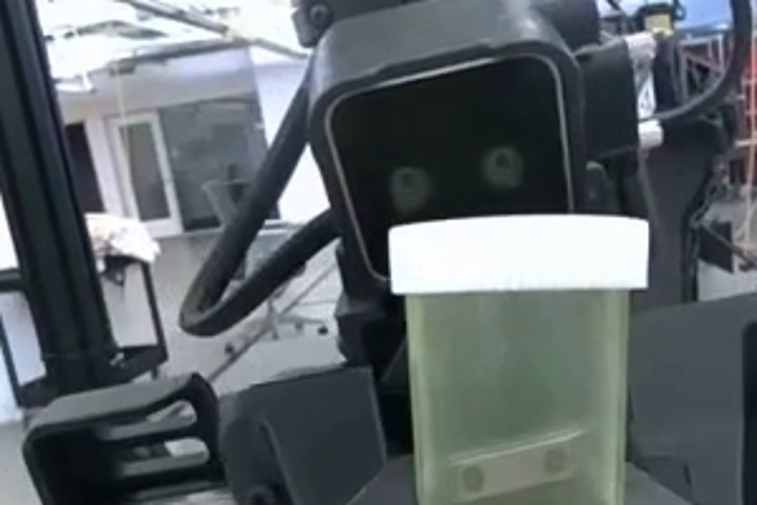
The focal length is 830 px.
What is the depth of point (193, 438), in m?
0.179
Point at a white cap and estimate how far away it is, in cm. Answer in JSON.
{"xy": [510, 251], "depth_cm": 7.8}
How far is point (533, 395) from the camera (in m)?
0.080
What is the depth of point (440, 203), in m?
0.153
